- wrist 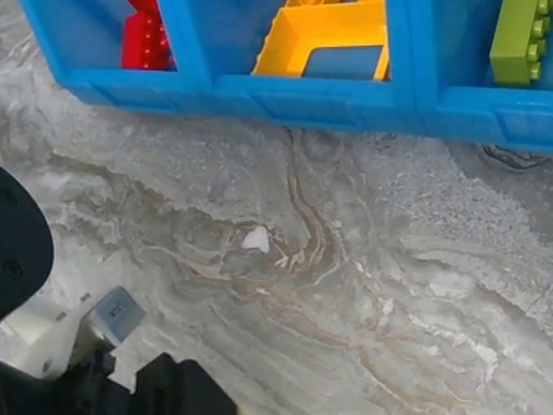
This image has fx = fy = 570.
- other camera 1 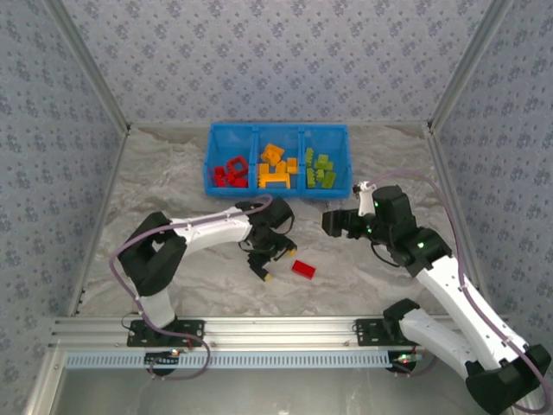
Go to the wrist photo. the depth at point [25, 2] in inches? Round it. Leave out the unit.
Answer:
17
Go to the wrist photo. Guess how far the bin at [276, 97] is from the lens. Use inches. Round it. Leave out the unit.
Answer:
14
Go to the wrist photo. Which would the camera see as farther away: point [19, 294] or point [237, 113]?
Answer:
point [237, 113]
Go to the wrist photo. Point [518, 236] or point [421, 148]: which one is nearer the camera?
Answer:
point [518, 236]
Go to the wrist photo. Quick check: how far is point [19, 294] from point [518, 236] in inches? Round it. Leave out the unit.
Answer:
10
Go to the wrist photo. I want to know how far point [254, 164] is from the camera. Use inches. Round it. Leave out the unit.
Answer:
16
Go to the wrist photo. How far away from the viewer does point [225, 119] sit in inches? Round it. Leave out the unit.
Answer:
18
